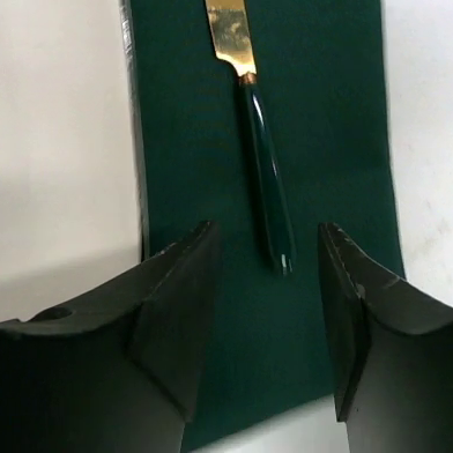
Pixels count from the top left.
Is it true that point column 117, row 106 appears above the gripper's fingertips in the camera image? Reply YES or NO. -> YES.
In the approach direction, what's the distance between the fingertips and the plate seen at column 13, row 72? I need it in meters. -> 0.034
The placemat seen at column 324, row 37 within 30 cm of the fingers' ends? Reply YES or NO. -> YES.
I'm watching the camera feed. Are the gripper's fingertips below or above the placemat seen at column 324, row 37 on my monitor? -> Below.
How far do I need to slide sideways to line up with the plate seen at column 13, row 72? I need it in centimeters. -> left by 8.1
